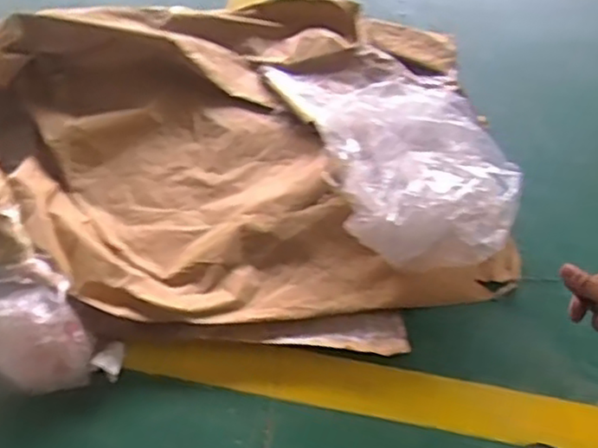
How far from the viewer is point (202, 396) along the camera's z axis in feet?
4.971

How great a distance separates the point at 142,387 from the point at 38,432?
0.234 meters

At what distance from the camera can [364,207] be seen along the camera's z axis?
168.4cm

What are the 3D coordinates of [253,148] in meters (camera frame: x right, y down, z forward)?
(-0.132, -0.217, 1.903)

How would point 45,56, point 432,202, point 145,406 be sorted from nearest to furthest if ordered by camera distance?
point 145,406 < point 432,202 < point 45,56

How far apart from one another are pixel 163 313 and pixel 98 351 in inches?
6.65

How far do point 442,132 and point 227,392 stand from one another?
863mm

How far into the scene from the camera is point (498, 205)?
1.709 meters

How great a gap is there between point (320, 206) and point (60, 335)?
2.380 ft

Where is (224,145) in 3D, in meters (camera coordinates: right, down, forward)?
(-0.214, -0.225, 1.908)

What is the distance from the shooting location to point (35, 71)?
1905 mm

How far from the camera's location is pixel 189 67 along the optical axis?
77.20 inches

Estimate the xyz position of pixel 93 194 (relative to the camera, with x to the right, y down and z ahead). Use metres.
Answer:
(-0.556, -0.081, 1.784)

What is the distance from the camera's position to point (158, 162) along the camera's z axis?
1.850 metres

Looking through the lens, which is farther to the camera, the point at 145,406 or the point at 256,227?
the point at 256,227

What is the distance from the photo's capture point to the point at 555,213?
2.095 meters

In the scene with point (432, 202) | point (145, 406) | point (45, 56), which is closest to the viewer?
point (145, 406)

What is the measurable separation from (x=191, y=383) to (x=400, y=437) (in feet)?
1.596

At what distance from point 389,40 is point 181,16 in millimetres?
654

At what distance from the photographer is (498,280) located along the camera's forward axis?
174.8cm

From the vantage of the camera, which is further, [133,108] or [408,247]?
[133,108]

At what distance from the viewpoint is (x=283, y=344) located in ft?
5.196

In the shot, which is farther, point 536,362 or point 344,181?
point 344,181
